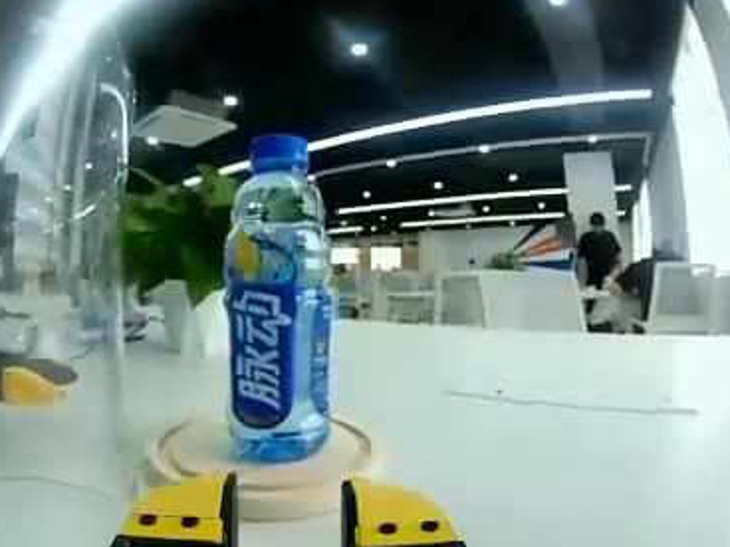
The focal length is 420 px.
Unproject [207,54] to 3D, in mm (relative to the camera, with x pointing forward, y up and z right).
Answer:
(2857, 1774, -1195)

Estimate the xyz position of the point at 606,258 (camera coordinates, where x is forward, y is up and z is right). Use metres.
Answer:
(3.854, 0.152, 2.527)

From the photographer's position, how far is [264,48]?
2.889 m

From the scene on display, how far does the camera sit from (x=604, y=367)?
54.3 cm

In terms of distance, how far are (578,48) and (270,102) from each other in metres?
2.814

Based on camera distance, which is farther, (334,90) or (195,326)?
(334,90)

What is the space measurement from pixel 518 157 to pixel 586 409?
16.171 feet

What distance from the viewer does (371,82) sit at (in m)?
3.413

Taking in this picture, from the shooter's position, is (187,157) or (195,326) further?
(187,157)

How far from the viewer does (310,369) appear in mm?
248

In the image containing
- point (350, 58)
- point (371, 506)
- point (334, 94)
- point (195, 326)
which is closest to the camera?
point (371, 506)

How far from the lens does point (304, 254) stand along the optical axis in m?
0.244

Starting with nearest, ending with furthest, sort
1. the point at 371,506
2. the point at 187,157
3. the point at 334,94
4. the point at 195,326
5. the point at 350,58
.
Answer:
the point at 371,506, the point at 195,326, the point at 350,58, the point at 334,94, the point at 187,157

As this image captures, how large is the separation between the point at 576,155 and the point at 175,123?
452.9 centimetres

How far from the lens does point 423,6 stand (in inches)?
98.00

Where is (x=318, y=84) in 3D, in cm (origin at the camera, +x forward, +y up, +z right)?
(342.6, 167.2, -36.3)

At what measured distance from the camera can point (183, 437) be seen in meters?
0.265

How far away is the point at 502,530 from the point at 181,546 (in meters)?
0.187

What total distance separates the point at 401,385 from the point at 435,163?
15.942 feet

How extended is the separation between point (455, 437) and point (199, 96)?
12.805ft

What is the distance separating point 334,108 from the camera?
12.549 feet

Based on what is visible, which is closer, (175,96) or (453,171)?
(175,96)

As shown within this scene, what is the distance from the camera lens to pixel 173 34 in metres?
2.555
